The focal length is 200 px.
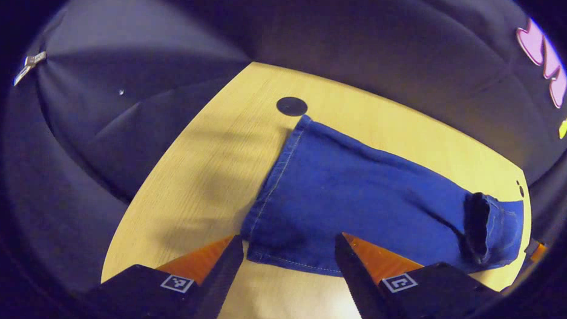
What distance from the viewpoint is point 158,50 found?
0.289 metres

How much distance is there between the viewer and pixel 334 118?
30.5cm

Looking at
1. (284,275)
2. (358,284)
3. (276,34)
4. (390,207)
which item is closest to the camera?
(358,284)

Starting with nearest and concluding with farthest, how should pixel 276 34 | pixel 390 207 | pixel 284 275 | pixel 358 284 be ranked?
pixel 358 284
pixel 284 275
pixel 390 207
pixel 276 34

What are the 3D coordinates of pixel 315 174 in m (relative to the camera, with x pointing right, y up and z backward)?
(0.039, -0.021, -0.231)

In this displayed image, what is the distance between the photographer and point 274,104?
311 millimetres

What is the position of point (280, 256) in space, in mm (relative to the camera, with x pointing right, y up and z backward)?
(-4, -109, -171)

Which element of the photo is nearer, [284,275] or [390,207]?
[284,275]

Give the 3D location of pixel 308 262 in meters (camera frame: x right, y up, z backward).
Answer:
(0.023, -0.117, -0.167)

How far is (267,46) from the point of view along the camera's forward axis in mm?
315

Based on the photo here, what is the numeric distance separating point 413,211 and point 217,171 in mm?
266

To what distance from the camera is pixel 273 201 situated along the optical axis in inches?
8.07

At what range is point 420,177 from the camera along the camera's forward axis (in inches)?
9.78

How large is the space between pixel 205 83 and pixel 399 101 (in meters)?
0.450

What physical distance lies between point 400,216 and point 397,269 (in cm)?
15.5

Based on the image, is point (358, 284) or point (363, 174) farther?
point (363, 174)

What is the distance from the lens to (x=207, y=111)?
0.936 feet

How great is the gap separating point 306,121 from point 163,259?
0.282 meters

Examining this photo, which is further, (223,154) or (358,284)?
(223,154)

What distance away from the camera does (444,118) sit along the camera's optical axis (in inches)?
13.17

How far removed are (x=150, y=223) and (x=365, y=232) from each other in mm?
249

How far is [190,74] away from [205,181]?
12.44 inches

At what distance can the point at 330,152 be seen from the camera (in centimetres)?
25.5
